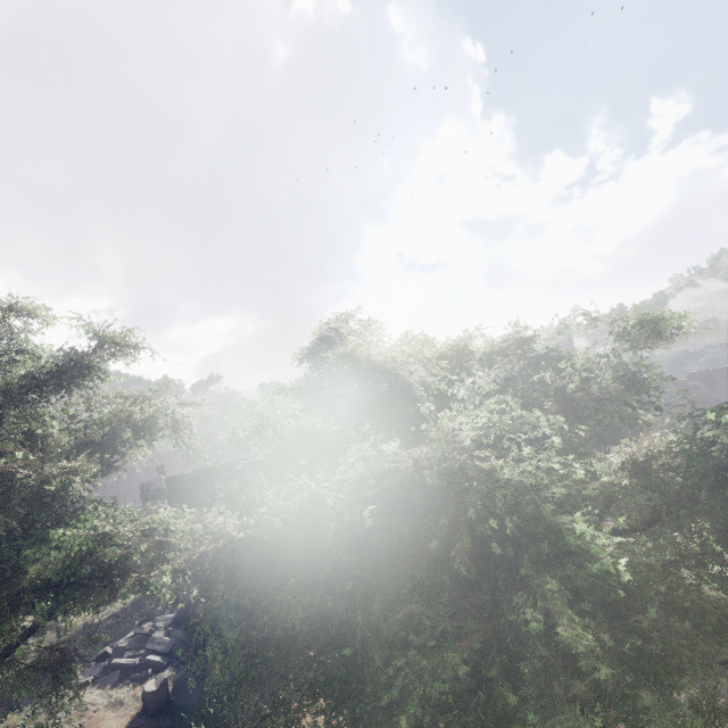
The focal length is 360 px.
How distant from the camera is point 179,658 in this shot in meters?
10.2

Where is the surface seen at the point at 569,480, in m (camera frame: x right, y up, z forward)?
(1.76, -1.00, 3.11)

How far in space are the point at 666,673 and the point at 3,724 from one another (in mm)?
13450

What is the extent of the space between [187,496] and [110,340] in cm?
1104

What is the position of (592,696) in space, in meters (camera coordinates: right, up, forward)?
(1.88, -2.74, 2.99)

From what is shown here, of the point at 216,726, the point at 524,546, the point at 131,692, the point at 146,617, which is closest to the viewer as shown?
the point at 524,546

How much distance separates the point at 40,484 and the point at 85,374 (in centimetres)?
296

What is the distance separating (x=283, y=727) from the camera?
3.96 m

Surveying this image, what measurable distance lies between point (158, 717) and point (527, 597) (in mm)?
10681

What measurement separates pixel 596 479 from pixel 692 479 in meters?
1.56

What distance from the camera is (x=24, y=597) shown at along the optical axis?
5020mm

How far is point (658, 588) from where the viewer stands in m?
2.52

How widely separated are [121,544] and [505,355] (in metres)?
6.43

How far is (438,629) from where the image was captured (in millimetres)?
2041

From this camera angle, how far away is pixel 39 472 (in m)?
5.12

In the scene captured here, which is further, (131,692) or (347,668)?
(131,692)

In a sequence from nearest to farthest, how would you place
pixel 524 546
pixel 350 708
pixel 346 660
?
pixel 524 546 → pixel 350 708 → pixel 346 660

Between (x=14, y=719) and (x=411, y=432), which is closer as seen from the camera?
(x=411, y=432)

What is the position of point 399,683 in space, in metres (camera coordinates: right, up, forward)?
(0.19, -1.70, 1.94)

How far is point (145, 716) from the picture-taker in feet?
27.4

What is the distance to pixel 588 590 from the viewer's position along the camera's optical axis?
2270 millimetres

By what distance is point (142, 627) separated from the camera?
432 inches

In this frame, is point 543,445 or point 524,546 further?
point 543,445
